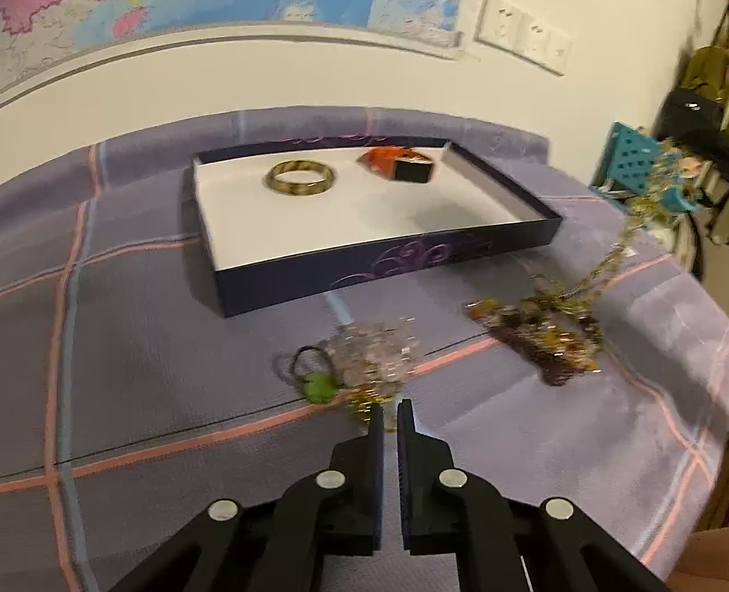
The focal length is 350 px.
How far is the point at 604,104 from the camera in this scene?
60.1cm

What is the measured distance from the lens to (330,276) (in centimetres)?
19.5

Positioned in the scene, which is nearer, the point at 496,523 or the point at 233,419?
the point at 496,523

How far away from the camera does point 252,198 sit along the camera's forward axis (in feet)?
0.880

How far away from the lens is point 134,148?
28.5 centimetres

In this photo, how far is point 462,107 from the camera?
1.567 feet

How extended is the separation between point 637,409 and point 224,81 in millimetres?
486

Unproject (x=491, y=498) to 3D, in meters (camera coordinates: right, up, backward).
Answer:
(0.028, -0.045, -0.063)

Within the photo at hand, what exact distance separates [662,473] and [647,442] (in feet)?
0.078

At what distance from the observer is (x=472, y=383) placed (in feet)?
0.552

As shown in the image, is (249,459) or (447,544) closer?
(447,544)

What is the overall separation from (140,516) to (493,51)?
2.134 feet

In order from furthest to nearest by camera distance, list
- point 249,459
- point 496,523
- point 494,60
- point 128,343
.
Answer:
point 494,60
point 128,343
point 249,459
point 496,523

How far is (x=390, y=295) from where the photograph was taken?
208 millimetres

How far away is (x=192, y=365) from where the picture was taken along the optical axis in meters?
0.151

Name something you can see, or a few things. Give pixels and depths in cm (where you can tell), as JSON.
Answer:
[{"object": "glossy bangle", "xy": [299, 178]}, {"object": "purple checked cloth", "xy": [134, 344], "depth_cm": 15.2}, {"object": "clear-bead bracelet", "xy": [375, 356]}]

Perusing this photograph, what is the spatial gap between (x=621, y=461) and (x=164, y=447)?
9.15 inches

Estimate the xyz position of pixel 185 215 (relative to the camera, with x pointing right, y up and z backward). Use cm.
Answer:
(-14.4, 6.7, -24.4)
